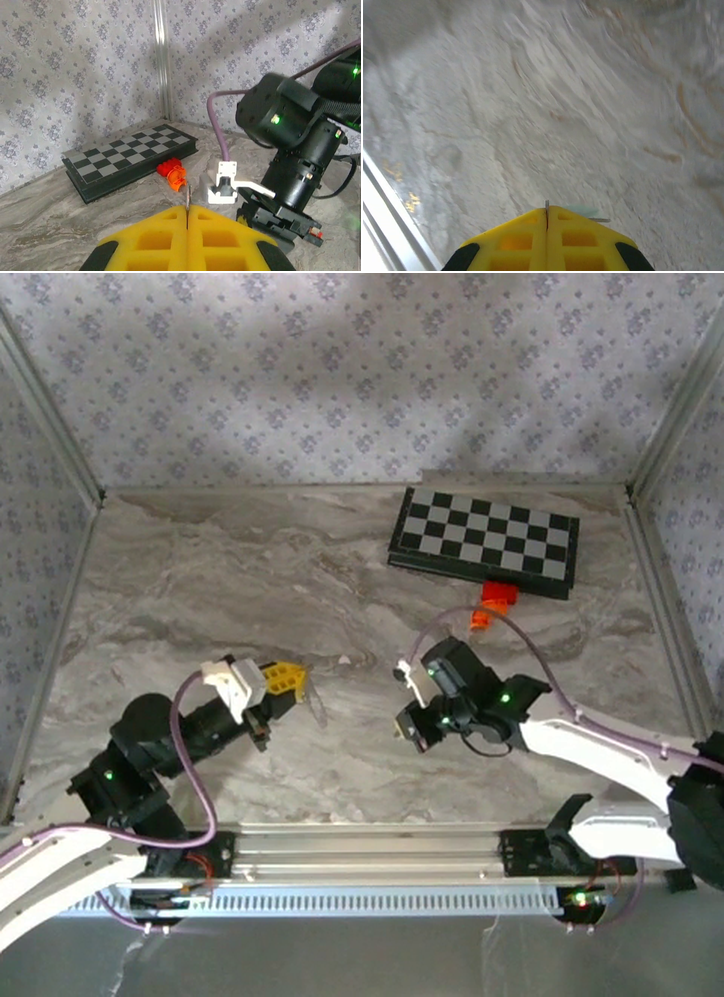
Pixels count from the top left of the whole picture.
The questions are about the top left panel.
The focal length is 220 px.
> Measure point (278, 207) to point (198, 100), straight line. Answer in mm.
Around 729mm.
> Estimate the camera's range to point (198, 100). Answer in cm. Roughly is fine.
Around 92cm.
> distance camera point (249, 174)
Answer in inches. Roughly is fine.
Around 23in.
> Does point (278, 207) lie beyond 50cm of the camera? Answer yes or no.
No.
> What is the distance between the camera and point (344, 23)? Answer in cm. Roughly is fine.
Around 57cm.
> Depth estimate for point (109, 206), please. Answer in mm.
Around 498mm.
